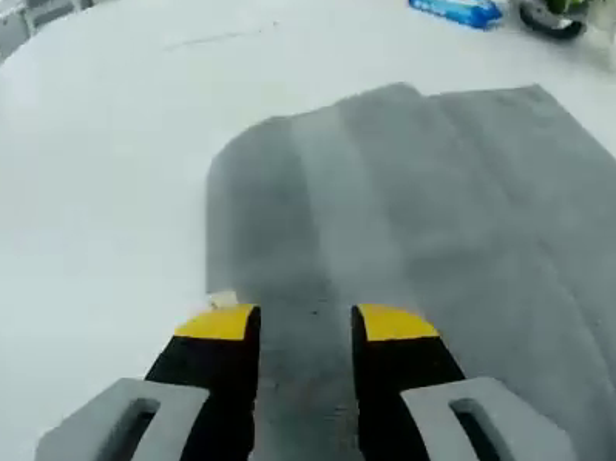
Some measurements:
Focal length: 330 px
the point at (298,171) vs the point at (22,93) nearer camera ... The point at (298,171).
deeper object, the point at (528,361) vs the point at (51,116) ... The point at (51,116).
distance the point at (298,171) to the point at (292,446) ... 172 mm.
farther object (the point at (263,403) | the point at (127,28)) ... The point at (127,28).
range the point at (127,28) to the point at (263,403) ... 630 mm.
distance the point at (22,93) to the point at (528,361) ... 628 mm.
